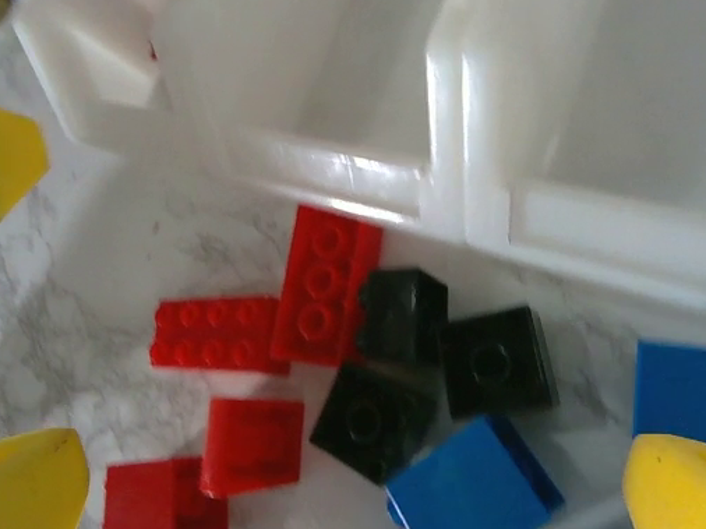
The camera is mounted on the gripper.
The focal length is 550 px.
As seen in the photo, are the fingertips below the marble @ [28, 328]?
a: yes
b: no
a
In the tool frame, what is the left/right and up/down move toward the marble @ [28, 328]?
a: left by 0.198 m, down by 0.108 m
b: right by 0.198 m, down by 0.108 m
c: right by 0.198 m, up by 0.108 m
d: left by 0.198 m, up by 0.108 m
a
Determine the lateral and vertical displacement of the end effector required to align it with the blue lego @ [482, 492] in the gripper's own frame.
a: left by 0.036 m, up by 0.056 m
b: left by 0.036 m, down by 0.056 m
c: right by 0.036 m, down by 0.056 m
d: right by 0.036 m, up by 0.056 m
c
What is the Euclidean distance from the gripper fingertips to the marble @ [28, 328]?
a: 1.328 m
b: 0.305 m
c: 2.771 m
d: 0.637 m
b
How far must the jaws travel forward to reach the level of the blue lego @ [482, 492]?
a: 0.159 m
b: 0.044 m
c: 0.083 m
b
